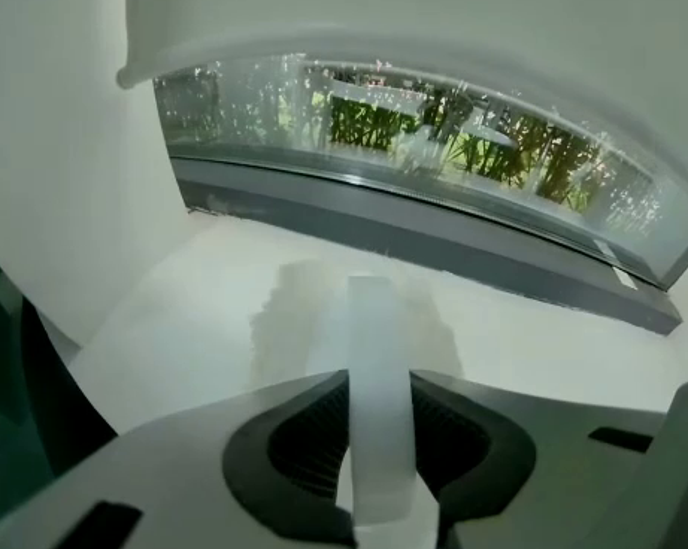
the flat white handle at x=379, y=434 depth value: 8.3cm.
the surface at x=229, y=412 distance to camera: 6.7cm.
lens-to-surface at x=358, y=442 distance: 8.1cm.
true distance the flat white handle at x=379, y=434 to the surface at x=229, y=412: 5.9cm.
